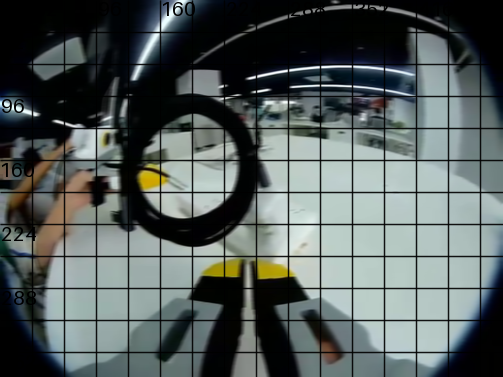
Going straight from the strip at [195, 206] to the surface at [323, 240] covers 7.0 inches.
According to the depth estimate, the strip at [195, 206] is 8.9 inches from the camera.
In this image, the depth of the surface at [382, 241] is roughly 6.3 inches.
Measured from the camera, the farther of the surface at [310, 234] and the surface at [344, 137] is the surface at [344, 137].
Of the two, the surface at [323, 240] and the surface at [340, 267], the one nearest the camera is the surface at [340, 267].
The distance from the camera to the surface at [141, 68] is 103.0 inches.
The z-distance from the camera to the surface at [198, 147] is 166.1 inches.
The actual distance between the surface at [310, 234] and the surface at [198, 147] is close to 174.3 inches.
